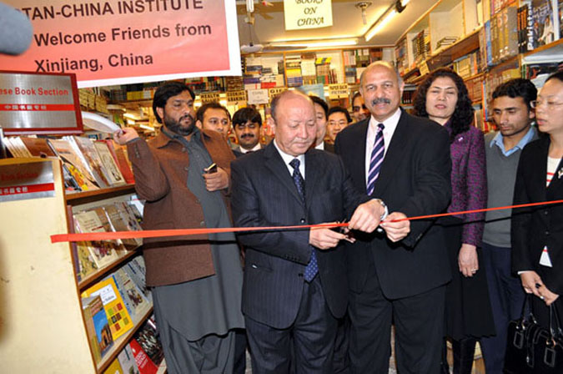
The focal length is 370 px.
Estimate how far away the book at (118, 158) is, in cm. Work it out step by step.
Endpoints: (111, 139), (133, 184)
Real span ≈ 38.3 cm
Span in the image = √((133 − 111)² + (184 − 139)²) = 50 px
Depth = focal length × real span ÷ span in the image = 370 × 38.3 ÷ 50 = 283.4 cm
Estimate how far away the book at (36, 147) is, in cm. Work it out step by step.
Endpoints: (20, 137), (56, 155)
Real span ≈ 20.7 cm
Span in the image = √((56 − 20)² + (155 − 137)²) = 40 px
Depth = focal length × real span ÷ span in the image = 370 × 20.7 ÷ 40 = 191.5 cm
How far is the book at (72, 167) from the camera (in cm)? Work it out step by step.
Endpoints: (56, 139), (91, 190)
Real span ≈ 35.0 cm
Span in the image = √((91 − 56)² + (190 − 139)²) = 62 px
Depth = focal length × real span ÷ span in the image = 370 × 35.0 ÷ 62 = 208.9 cm
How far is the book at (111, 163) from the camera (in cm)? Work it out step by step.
Endpoints: (97, 140), (117, 185)
Real span ≈ 34.4 cm
Span in the image = √((117 − 97)² + (185 − 140)²) = 49 px
Depth = focal length × real span ÷ span in the image = 370 × 34.4 ÷ 49 = 259.8 cm
